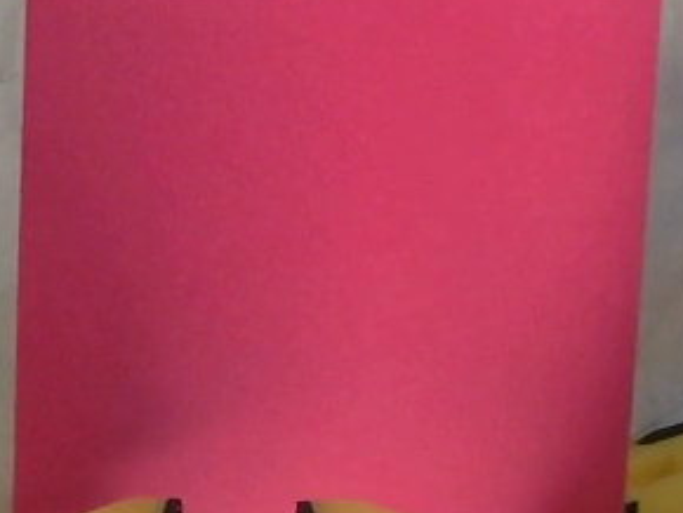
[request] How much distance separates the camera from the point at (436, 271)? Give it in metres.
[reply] 0.128 m.
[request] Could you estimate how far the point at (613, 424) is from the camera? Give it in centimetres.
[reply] 15.2 cm.
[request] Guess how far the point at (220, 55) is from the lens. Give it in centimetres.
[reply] 10.0 cm.
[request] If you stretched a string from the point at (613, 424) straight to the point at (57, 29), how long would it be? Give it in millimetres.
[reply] 107 mm.
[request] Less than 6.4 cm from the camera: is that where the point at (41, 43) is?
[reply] No.
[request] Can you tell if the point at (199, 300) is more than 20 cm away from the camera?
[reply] No.
